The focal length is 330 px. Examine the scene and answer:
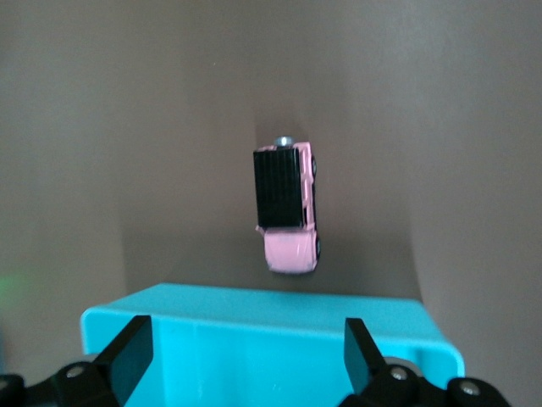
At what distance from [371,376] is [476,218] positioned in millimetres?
237

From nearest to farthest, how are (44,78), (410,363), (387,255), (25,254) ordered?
(410,363) < (387,255) < (44,78) < (25,254)

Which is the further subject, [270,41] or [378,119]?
[270,41]

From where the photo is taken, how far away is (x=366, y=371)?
114 mm

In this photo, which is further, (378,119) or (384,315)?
(378,119)

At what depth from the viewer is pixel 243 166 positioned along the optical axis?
34.7 cm

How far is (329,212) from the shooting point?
0.326m

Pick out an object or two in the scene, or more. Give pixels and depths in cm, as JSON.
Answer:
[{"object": "jeep", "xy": [287, 208], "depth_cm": 29.0}]

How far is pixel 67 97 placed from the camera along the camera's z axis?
0.402 metres

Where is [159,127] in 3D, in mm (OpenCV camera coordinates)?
(-128, -87, 370)

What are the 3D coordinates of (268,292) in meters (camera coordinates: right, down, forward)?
(-0.005, 0.092, 0.344)

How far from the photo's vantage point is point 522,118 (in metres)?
0.274

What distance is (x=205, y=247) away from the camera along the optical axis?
0.368 metres

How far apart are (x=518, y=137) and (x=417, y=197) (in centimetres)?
9.4

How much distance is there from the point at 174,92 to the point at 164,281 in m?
0.217

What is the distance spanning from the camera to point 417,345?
195 mm

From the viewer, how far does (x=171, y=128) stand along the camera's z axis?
36.6cm

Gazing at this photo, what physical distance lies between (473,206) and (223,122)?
25.4 centimetres
